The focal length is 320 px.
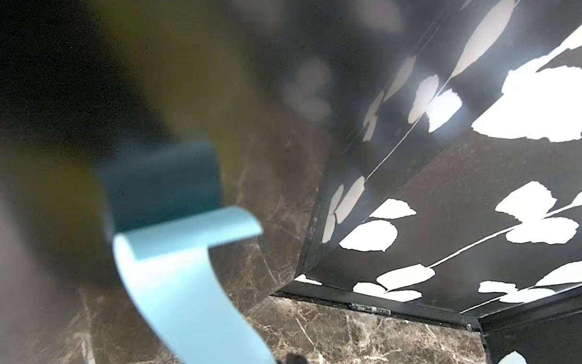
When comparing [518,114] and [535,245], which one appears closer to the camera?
[518,114]

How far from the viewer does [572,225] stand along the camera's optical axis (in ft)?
1.387

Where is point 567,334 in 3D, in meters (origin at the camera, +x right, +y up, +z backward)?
(0.498, -0.259, -0.596)

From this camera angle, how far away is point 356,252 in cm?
47.1

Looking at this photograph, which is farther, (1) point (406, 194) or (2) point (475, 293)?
(2) point (475, 293)

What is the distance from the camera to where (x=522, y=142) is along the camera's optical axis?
30.7 cm

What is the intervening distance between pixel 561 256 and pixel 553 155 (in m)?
0.256

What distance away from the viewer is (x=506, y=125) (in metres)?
0.290

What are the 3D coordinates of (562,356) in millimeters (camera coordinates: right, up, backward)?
(488, -296, -594)

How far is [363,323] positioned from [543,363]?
0.378 meters

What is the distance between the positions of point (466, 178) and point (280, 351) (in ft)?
1.024

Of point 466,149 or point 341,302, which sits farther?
point 341,302

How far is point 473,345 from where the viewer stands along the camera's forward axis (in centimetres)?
62.2

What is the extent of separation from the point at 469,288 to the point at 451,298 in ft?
0.166

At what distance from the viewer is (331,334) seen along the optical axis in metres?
0.490

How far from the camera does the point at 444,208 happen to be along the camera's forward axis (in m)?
0.388

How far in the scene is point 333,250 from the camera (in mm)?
467
